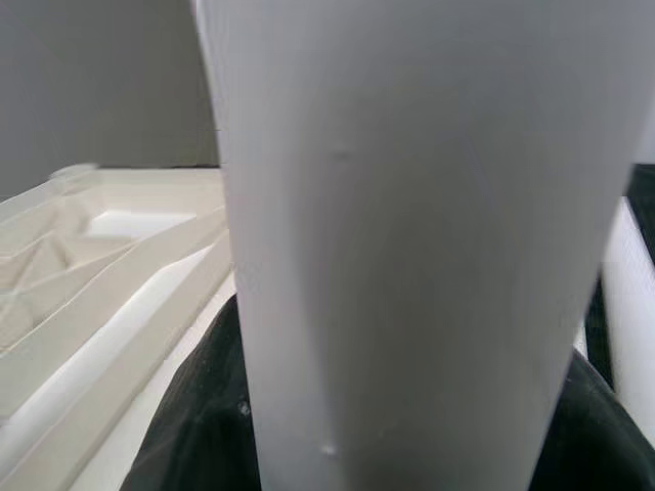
Depth of the spot at (206,418) from the viewer (mm)? Just the number.
Answer: 59
Tell me the distance from the camera to the tube near (408,246). (in mm) Just the number.
Answer: 50
Compute the norm of the vector from the tube near (408,246) to the spot at (338,354). (in mm) Just the number.
Answer: 18
How long would a straight line from the spot at (537,208) to the spot at (206,418) be (mm)? Just the number.
Answer: 53
Checking: how far is the spot at (293,114) from my camera right now (mm)? Just the number.
Answer: 46
